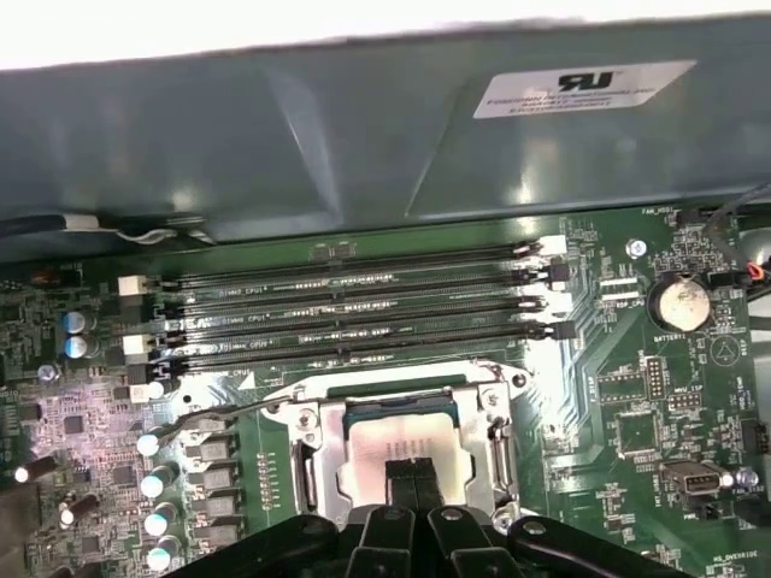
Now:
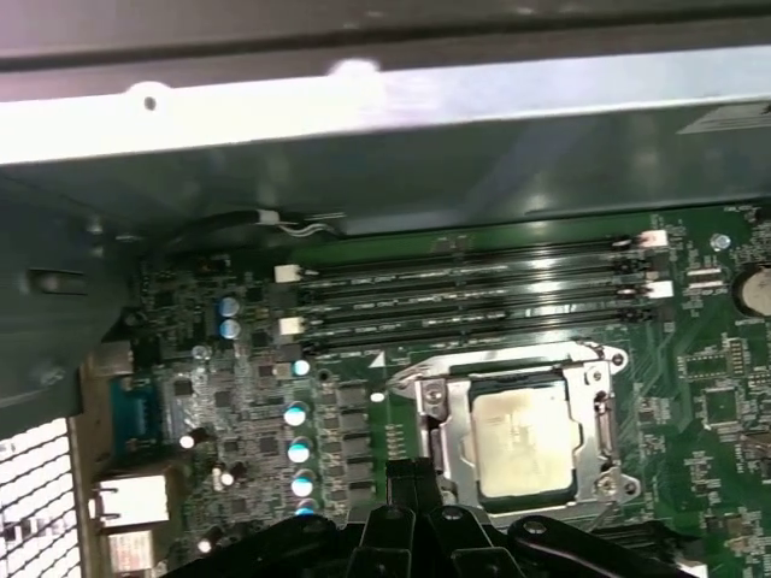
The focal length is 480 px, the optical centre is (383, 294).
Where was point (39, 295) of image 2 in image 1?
out of view
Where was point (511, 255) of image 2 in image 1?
[396, 264]
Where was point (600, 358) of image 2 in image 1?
[498, 379]
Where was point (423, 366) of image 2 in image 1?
[297, 388]
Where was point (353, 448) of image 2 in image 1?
[217, 480]
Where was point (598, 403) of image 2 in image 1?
[494, 431]
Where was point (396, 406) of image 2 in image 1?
[268, 432]
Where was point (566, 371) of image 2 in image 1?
[458, 394]
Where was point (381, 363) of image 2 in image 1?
[251, 384]
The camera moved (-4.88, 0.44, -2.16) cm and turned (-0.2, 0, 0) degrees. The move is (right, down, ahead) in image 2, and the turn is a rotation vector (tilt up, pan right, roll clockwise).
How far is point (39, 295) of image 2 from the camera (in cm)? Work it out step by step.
In image 1: out of view, so can't triangulate
Depth by eye ~ 11.4 cm
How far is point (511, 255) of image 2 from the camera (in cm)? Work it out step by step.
In image 1: (396, 264)
Lens distortion: small
With the camera's turn undone = (396, 264) rotated by (0.2, 0, 0) degrees = (396, 262)
Parallax in x = 396 - 511 = -115 px
Pixels from centre = 396 - 383 = 13 px
Depth = (focal length * move right - pixels from centre * move ahead) / parallax = (480 * (-4.88) - 13 * (-2.16)) / (-115) = (-2342.4 - (-28.08)) / (-115) = -2314.32 / (-115) = 20.1 cm
